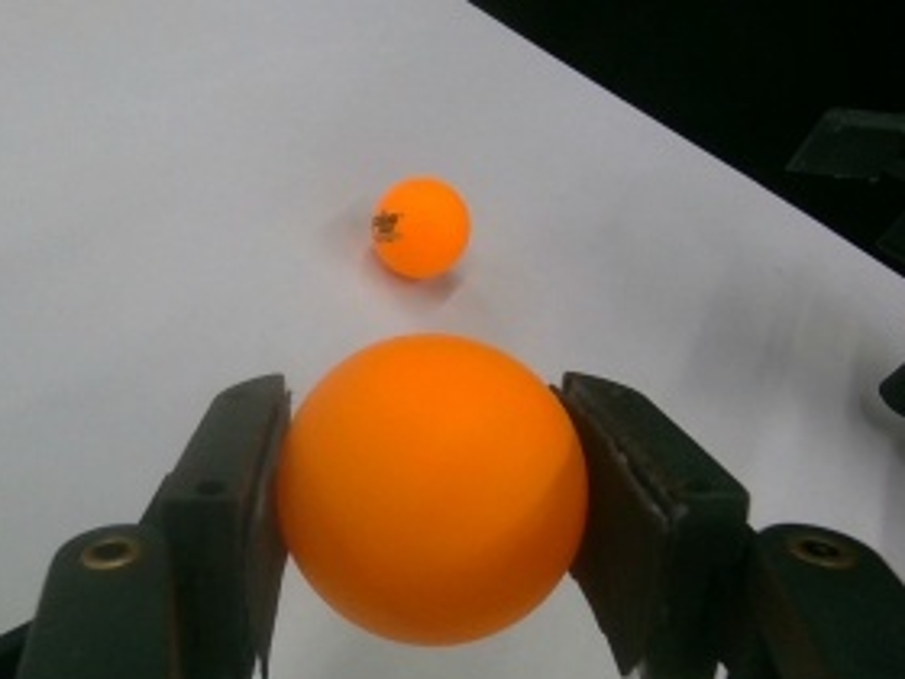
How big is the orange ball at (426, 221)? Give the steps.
Physical size ≈ 3.7 cm
Edges: (386, 263), (454, 194)
Size in the image = sqrt((454 - 386)^2 + (263 - 194)^2) = 97 px
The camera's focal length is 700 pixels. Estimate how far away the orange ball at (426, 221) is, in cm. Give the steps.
Depth = focal length * physical size / size in the image = 700 * 3.7 / 97 = 26.7 cm
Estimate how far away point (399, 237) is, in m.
0.271
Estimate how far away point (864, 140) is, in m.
0.254
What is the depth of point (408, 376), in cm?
7.3
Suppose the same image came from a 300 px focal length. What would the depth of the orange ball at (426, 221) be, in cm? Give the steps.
Depth = focal length * physical size / size in the image = 300 * 3.7 / 97 = 11.4 cm
